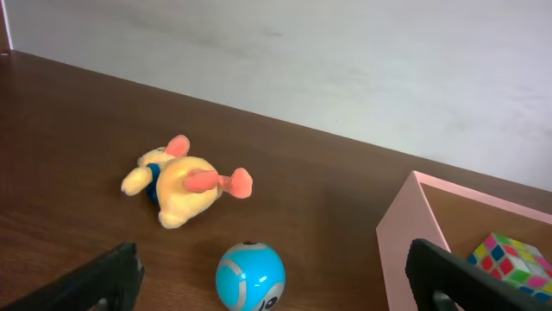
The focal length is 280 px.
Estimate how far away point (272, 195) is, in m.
0.39
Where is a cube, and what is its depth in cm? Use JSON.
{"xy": [511, 259], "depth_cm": 31.0}
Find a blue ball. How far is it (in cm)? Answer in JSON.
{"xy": [250, 270], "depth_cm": 21.5}
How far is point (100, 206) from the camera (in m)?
0.30
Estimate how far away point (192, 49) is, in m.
0.55
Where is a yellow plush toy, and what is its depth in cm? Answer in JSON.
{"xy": [181, 180], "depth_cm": 27.6}
